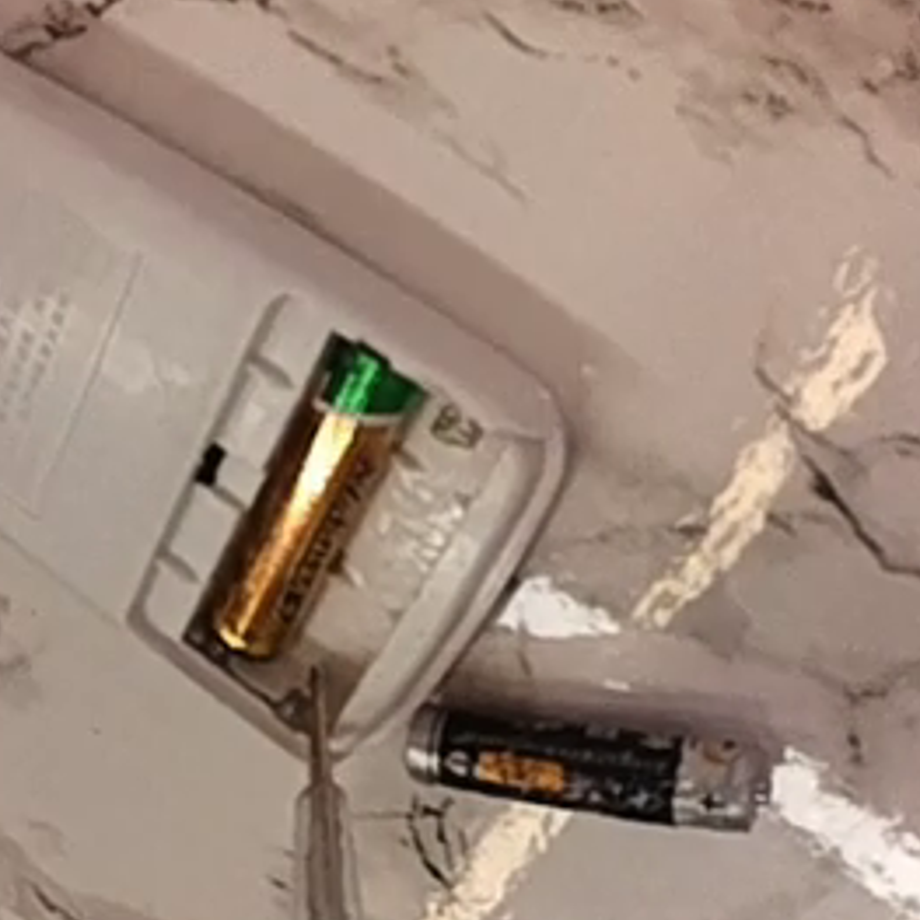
- longest extent of the dark battery at (676, 778): 43 millimeters
- the dark battery at (676, 778) breadth: 10 millimeters
- the gold battery at (334, 460) aperture needed: 11 millimeters
